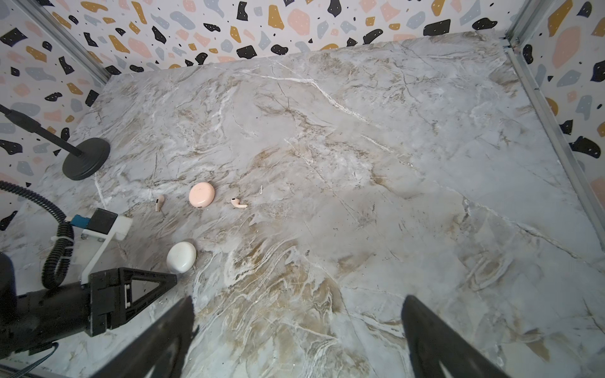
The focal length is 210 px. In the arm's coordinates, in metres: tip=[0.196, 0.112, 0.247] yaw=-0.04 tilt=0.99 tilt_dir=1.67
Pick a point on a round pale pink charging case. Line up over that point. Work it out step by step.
Round pale pink charging case: at (202, 191)
Going straight down, the gripper lands at: (330, 311)
Error right in the image ~ -0.228 m
Error up in the image ~ 0.193 m
Image right, in the arm's axes = (cos(yaw), sin(yaw)) = (cos(-0.04), sin(-0.04)) = (0.999, -0.040)
Image up, in the arm's axes = (-sin(yaw), cos(yaw)) = (0.040, 0.999)
Move = error right * image right + error up * image up = -0.228 * (0.999, -0.040) + 0.193 * (0.040, 0.999) = (-0.220, 0.202) m
New position = tip + move = (0.196, 0.112) + (-0.220, 0.202) = (-0.024, 0.314) m
Distance to move = sqrt((-0.220)**2 + 0.202**2) = 0.299 m
Lined up to begin with (within 0.02 m)? 0.299 >= 0.02, so no
